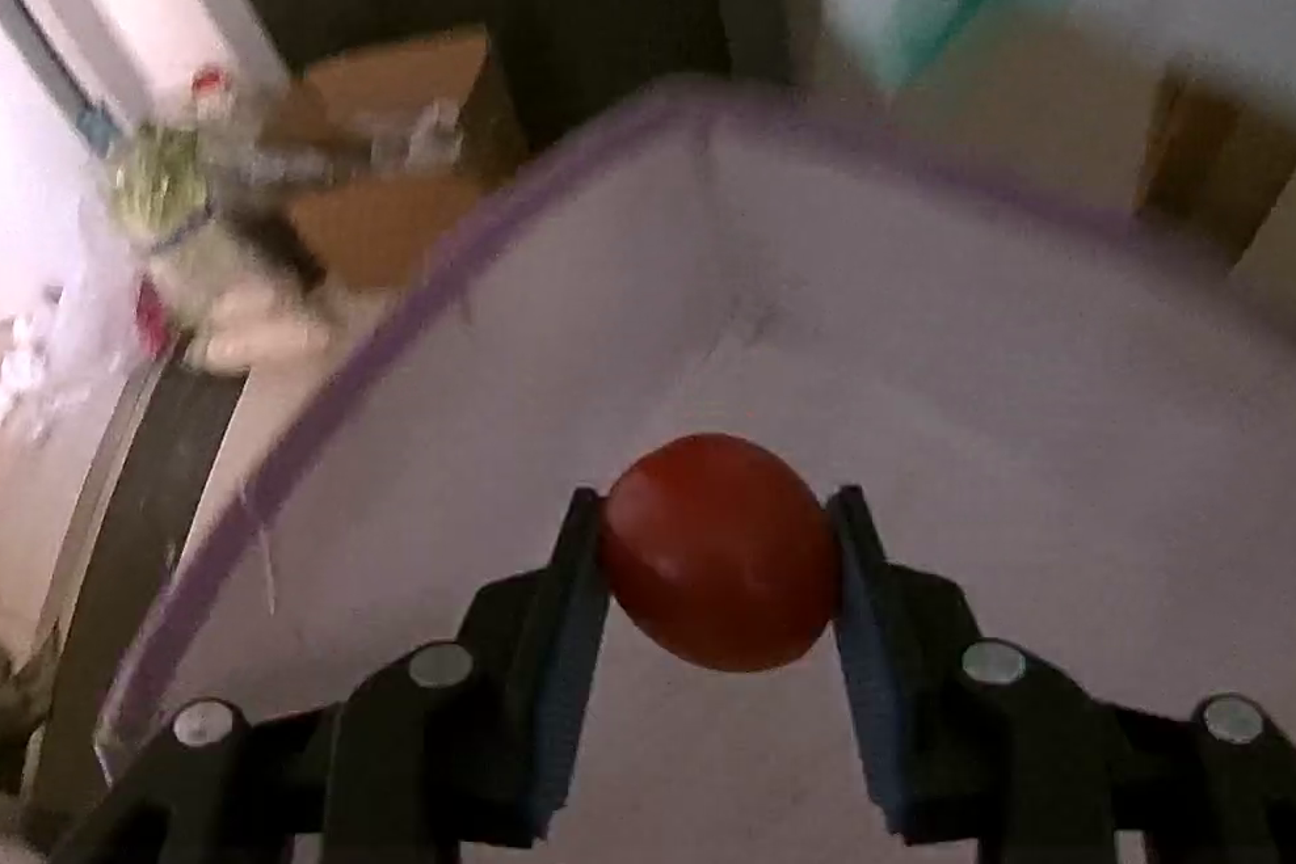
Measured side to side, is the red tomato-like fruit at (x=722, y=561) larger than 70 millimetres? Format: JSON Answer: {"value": false}
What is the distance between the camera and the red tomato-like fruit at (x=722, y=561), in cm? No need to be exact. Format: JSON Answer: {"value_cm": 10}
